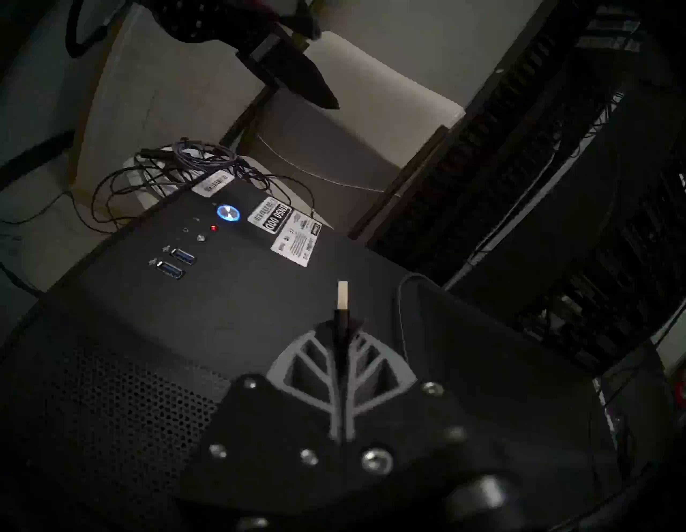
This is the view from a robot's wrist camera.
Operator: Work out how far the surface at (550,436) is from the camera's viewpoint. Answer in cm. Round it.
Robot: 20 cm
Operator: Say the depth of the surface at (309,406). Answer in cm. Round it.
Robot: 6 cm
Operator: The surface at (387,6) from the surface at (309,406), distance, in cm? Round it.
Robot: 106 cm
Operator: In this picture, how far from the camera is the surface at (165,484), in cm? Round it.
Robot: 8 cm
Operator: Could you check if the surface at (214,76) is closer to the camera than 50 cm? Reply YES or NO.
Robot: NO
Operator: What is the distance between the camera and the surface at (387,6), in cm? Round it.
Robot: 69 cm
